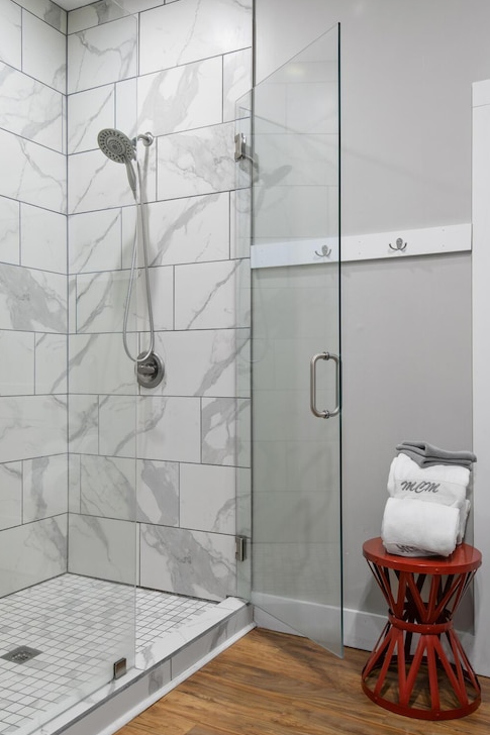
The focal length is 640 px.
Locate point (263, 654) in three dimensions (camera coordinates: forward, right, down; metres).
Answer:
(2.32, 0.07, 1.03)

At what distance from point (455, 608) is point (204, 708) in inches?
32.2

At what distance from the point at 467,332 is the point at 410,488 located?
1.91ft

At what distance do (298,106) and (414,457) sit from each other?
4.08 feet

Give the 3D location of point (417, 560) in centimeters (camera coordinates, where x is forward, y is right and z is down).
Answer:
(191, 51, 57)

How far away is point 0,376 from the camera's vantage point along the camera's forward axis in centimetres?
159

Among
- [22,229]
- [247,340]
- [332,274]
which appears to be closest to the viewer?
[22,229]

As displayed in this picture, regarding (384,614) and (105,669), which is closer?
(105,669)

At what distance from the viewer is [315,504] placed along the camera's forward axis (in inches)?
86.3

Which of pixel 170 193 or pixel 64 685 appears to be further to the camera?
pixel 170 193

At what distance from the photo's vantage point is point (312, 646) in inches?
93.8

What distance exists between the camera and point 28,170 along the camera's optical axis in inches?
65.6

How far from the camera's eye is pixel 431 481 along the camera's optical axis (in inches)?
78.2

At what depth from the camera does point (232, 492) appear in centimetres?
260

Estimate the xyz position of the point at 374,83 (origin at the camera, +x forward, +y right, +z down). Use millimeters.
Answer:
(2345, 474, -1042)

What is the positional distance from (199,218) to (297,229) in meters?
0.59

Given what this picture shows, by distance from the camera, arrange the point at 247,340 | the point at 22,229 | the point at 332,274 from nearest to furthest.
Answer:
1. the point at 22,229
2. the point at 332,274
3. the point at 247,340

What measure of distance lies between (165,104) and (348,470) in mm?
1733

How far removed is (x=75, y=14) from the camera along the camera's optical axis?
5.90 feet

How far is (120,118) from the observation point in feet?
6.44

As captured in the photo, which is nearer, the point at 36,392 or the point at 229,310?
the point at 36,392

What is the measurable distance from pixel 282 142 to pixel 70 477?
136 cm

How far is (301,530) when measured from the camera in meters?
2.25
